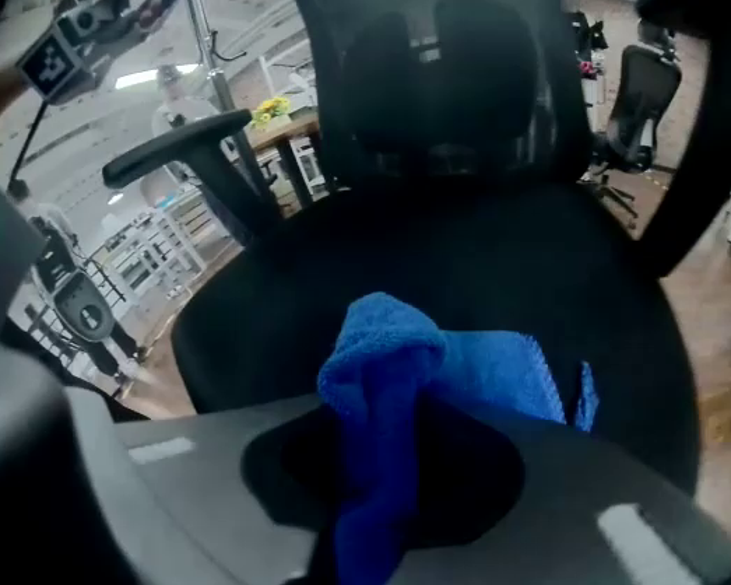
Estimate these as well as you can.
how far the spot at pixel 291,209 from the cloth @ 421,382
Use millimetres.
approx. 2659 millimeters
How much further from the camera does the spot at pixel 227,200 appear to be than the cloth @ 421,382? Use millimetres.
approx. 229 millimeters
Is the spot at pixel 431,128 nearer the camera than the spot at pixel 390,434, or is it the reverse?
the spot at pixel 390,434
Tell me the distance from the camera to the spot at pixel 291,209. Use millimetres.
approx. 2365 millimeters
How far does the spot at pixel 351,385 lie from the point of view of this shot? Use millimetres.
approx. 80 millimeters
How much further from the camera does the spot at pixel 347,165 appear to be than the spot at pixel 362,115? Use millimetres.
approx. 83 millimeters
